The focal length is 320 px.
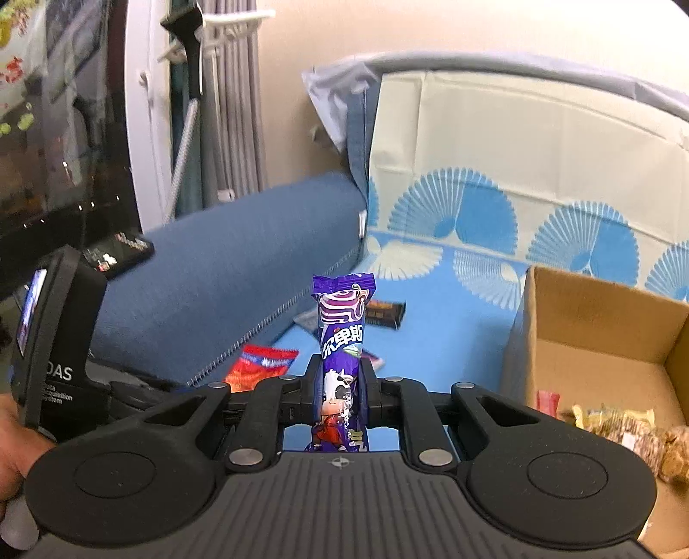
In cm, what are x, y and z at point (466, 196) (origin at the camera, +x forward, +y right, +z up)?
(60.1, 25.3, 18.4)

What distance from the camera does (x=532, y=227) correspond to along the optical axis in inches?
21.80

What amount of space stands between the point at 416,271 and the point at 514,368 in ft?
1.208

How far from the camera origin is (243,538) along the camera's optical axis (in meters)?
0.035

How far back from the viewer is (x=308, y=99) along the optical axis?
0.871 m

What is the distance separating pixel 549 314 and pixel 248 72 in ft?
3.455

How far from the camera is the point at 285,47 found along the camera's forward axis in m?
0.820

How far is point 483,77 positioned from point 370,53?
361 millimetres

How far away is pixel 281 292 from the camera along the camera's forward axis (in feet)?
1.463

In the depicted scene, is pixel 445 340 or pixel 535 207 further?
pixel 535 207

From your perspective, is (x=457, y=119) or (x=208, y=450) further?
(x=457, y=119)

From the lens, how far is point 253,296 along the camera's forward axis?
39.4 centimetres

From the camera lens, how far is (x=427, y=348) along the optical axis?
421 mm

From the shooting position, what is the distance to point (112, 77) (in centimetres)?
73.8

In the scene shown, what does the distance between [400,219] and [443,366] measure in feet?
1.231

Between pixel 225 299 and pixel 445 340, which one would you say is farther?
pixel 445 340

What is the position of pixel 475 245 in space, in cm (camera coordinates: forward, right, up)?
(61.7, 27.5, 8.4)

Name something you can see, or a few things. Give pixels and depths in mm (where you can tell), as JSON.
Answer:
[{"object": "white-framed dark glass pane", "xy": [64, 150]}, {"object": "plain beige wall", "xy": [473, 30], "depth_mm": 571}]
